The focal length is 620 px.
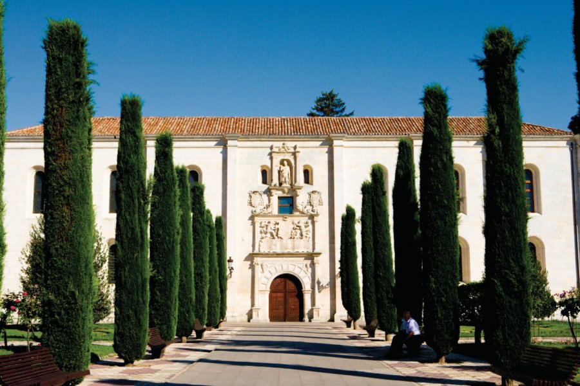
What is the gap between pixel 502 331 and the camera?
38.0 ft

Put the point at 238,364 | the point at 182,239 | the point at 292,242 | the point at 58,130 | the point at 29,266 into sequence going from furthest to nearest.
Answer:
the point at 292,242 > the point at 29,266 > the point at 182,239 > the point at 238,364 > the point at 58,130

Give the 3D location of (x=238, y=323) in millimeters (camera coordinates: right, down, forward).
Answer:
(-2735, 7000, 32875)

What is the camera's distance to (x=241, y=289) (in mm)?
34438

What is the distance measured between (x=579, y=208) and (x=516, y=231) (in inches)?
1014

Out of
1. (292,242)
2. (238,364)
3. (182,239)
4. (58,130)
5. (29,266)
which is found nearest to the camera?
(58,130)

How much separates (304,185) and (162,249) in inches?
747

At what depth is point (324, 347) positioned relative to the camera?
19.2 metres

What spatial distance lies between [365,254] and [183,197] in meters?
9.16

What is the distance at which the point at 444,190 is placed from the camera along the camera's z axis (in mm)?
15117

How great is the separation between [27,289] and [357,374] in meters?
15.5

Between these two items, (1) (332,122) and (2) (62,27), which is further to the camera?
(1) (332,122)

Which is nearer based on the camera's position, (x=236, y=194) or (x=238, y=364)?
(x=238, y=364)

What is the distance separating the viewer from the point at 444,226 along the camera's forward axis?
14977 millimetres

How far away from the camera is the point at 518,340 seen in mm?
11500

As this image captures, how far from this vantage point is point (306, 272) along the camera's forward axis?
34531mm

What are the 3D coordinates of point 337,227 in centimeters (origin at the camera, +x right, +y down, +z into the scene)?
(266, 194, 3459)

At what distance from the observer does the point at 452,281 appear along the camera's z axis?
14.7 m

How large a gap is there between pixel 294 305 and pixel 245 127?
1097cm

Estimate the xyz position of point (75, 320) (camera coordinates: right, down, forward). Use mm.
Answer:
(-3732, 2221, 10695)

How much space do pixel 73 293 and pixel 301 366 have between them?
561 centimetres

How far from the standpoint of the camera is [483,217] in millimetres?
34969

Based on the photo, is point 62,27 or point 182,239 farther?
point 182,239
